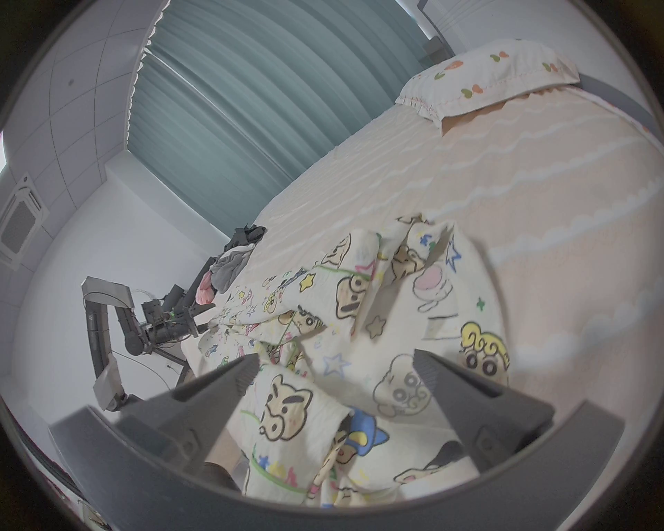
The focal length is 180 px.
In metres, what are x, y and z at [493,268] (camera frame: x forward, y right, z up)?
(0.103, 0.118, -0.001)

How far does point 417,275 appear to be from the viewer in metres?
0.148

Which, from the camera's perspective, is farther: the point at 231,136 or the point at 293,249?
the point at 231,136

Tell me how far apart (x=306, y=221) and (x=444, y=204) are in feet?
1.159

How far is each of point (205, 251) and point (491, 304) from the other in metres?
3.070

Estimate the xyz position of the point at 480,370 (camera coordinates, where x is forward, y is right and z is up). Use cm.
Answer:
(7.4, 8.4, -5.9)

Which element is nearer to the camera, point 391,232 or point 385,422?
point 385,422

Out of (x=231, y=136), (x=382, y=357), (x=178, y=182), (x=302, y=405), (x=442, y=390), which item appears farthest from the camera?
(x=178, y=182)

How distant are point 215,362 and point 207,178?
2.337m

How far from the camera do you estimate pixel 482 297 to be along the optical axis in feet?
0.297

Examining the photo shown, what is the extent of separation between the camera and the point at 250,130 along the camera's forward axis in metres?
1.324

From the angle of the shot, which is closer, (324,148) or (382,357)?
(382,357)

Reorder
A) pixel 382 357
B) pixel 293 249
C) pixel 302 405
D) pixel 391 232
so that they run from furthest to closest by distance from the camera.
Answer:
pixel 293 249 > pixel 391 232 > pixel 382 357 > pixel 302 405

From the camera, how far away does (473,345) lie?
0.085 m

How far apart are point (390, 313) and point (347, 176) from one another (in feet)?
1.432

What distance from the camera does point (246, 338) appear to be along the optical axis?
266 mm

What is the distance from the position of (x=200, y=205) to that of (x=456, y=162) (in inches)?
118.64

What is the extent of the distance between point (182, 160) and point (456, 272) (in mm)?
2779

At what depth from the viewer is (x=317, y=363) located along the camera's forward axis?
16.1cm

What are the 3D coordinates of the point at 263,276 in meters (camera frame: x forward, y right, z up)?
(0.443, -0.174, -0.026)

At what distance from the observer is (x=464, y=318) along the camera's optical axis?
98 millimetres

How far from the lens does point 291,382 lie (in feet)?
0.361

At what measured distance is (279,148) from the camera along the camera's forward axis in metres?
1.442
